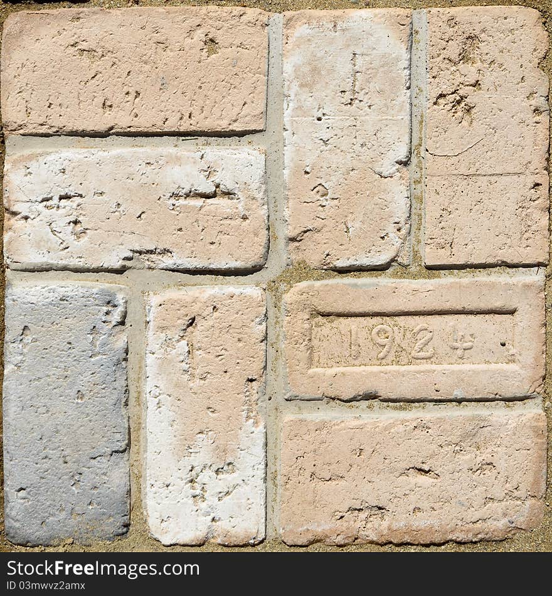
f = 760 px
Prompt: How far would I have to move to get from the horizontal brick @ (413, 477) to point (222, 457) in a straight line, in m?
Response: approximately 0.148 meters

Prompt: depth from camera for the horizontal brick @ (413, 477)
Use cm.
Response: approximately 59.0 centimeters

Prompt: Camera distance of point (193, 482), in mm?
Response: approximately 587 millimeters

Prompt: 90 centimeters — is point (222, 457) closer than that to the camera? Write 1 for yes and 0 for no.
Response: 1

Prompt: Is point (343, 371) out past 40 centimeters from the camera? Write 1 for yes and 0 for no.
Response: 1

